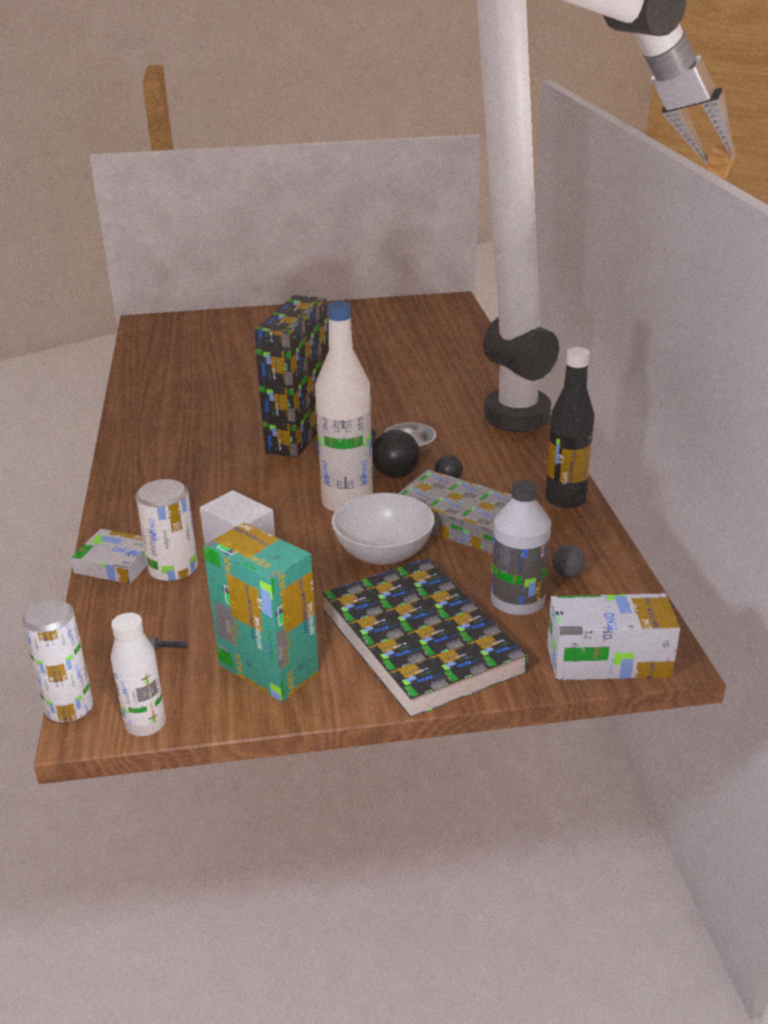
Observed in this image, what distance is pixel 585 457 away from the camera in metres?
1.462

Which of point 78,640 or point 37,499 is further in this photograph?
point 37,499

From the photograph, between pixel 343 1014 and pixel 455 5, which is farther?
pixel 455 5

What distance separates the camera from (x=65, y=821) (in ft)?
6.128

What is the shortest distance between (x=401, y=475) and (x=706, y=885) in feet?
2.666

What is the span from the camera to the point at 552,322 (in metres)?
2.179

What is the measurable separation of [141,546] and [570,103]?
1190 millimetres

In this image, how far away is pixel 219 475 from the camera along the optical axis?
5.249 ft

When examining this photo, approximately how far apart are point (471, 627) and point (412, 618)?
0.236 ft

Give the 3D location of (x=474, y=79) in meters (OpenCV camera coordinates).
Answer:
(0.380, -1.814, 4.334)

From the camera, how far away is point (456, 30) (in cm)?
418.3

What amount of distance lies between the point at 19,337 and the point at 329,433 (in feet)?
8.552

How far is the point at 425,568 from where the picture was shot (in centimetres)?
132.7

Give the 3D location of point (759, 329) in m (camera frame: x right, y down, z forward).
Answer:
(0.473, -0.230, 1.302)

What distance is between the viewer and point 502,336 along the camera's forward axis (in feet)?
5.431

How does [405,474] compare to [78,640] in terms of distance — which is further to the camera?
[405,474]

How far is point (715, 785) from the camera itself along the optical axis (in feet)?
5.142
